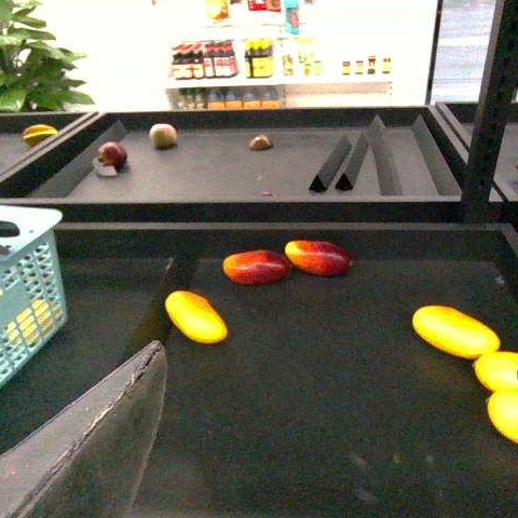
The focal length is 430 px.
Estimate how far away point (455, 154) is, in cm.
112.3
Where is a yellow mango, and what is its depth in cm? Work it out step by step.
Location: (455, 334)
Endpoints: (415, 313), (491, 351)
Size in the image = sqrt((491 - 415)^2 + (351 - 313)^2) = 85 px
Actual size: about 11.7 cm
Depth = focal length * actual size / size in the image = 430 * 11.7 / 85 = 59.2 cm
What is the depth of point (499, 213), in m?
0.885
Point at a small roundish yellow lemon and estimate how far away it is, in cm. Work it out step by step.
Location: (494, 367)
Endpoints: (498, 351), (498, 390)
Size in the image = 390 - 351 = 39 px
Actual size: about 5.3 cm
Depth = focal length * actual size / size in the image = 430 * 5.3 / 39 = 58.4 cm
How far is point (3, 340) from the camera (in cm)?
57.8
